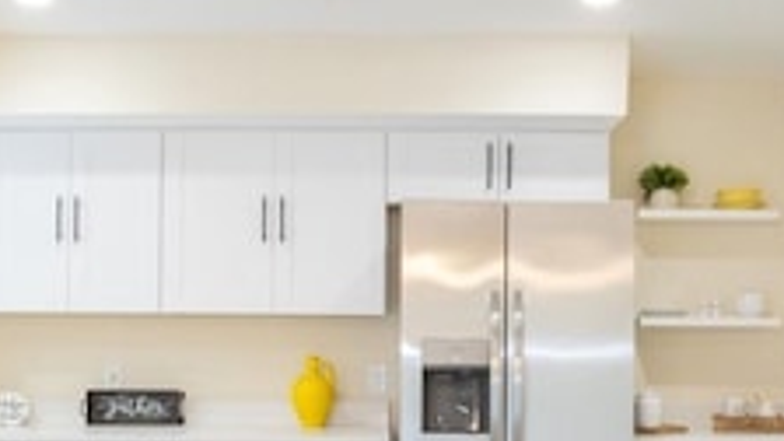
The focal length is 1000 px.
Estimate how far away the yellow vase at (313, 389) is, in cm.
446.1
